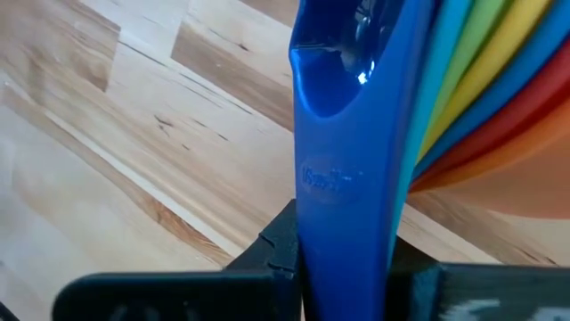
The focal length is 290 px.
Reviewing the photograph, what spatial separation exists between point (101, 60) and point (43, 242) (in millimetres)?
176

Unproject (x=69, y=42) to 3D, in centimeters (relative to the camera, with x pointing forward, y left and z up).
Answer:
(19.0, 14.7, 7.9)

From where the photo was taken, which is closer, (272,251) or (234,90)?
(272,251)

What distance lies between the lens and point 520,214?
0.12m

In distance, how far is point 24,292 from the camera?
0.28 m

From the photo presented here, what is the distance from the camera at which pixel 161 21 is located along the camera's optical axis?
16.3 centimetres

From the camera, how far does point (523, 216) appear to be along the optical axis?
12.1 centimetres

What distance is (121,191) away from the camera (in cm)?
20.2

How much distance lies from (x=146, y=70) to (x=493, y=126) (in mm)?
179

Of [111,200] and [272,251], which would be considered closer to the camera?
[272,251]

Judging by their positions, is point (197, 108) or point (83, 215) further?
point (83, 215)

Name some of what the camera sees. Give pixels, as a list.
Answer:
- blue handle (347, 160)

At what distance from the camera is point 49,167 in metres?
0.22

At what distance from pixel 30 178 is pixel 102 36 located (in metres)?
0.15

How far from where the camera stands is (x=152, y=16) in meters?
0.16

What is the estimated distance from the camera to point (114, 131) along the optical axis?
0.19 m

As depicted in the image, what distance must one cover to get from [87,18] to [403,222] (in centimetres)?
22.3

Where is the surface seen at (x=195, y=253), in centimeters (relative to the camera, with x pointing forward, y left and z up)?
(19.0, 6.3, -6.1)
